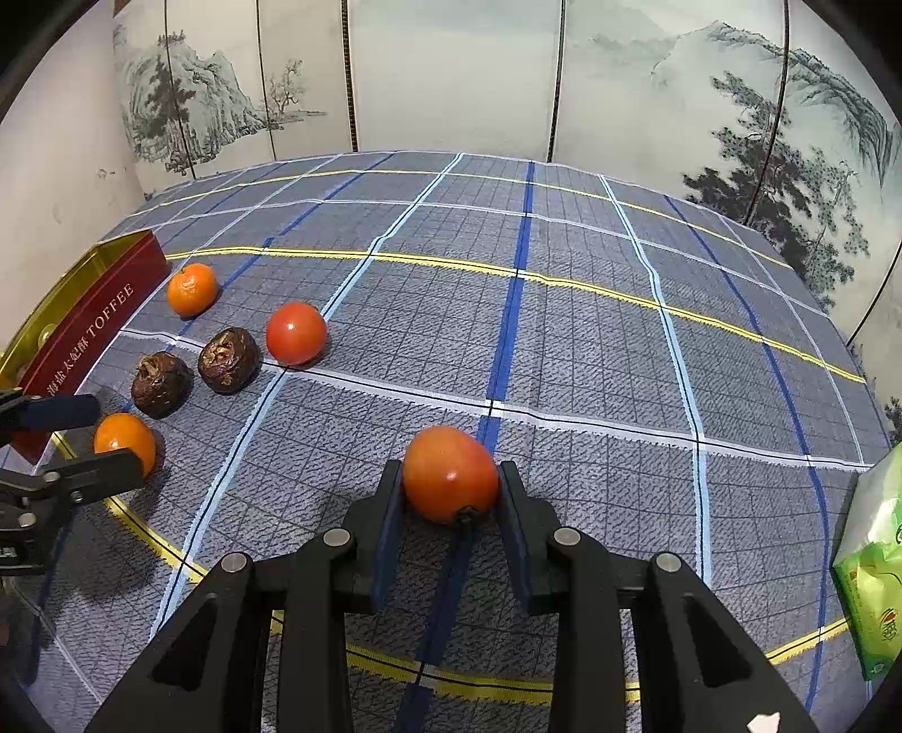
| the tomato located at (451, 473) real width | 2.9 cm |
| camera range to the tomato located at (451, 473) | 10.0 cm |
